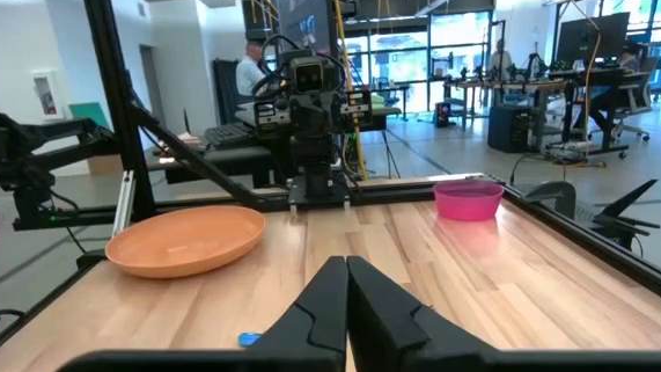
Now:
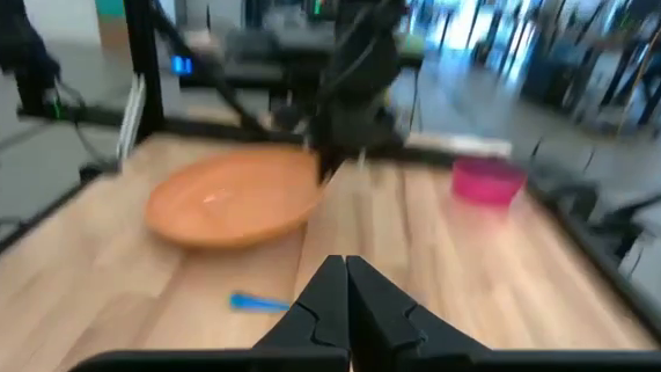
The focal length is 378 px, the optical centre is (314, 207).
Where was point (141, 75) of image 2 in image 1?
[131, 171]
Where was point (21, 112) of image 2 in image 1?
[18, 227]
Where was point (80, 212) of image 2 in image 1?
[81, 294]
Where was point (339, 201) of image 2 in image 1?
[333, 242]
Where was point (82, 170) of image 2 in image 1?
[79, 259]
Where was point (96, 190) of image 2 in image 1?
[95, 272]
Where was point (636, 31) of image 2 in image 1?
[570, 70]
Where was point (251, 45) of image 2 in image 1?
[229, 134]
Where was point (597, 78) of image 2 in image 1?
[552, 117]
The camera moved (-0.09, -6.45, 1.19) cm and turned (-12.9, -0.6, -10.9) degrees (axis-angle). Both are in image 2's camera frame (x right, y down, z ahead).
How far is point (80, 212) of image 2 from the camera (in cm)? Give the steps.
Match in image 1: (81, 294)
Lens distortion: small
With the camera's turn undone = (81, 294) rotated by (12.9, 0.6, 10.9) degrees = (85, 164)
Disparity in y = 164 - 212 = -48 px
Pixels from centre = 164 - 207 = -43 px
Depth = (focal length * move down - pixels from centre * move ahead) / disparity = (378 * (-6.45) - (-43) * 1.19) / (-48) = (-2438.1 - (-51.17)) / (-48) = -2386.93 / (-48) = 49.7 cm
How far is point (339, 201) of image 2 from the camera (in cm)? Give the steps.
Match in image 1: (333, 242)
Lens distortion: small
With the camera's turn undone = (333, 242) rotated by (12.9, 0.6, 10.9) degrees = (338, 160)
Disparity in y = 160 - 201 = -41 px
Pixels from centre = 160 - 207 = -47 px
Depth = (focal length * move down - pixels from centre * move ahead) / disparity = (378 * (-6.45) - (-47) * 1.19) / (-41) = (-2438.1 - (-55.93)) / (-41) = -2382.17 / (-41) = 58.1 cm
